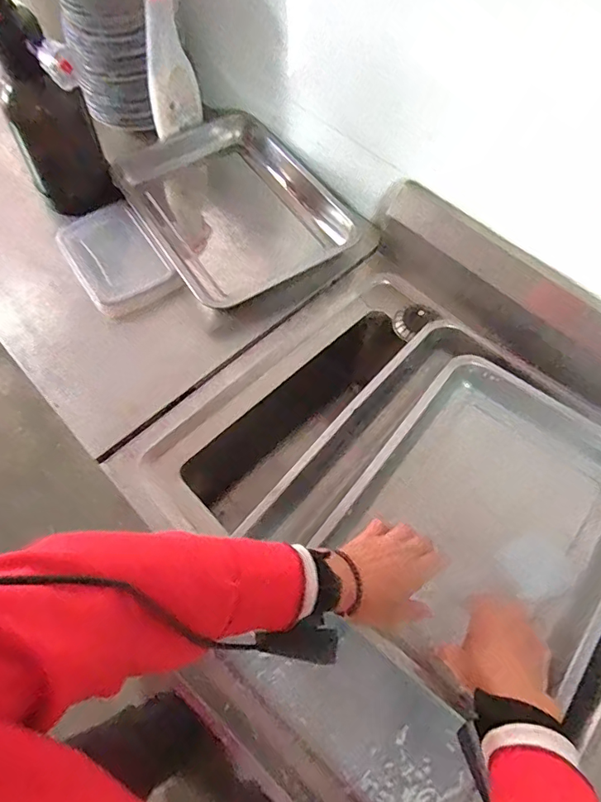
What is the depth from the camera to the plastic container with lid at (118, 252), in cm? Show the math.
Opposite edges: (88, 214), (151, 305)
Physical span parallel to the image plane ≈ 18.1 cm
Span in the image = √((151 - 88)² + (305 - 214)²) = 111 px
Focal length ≈ 490 px
Depth = focal length × physical span / span in the image = 490 × 18.1 / 111 = 79.9 cm
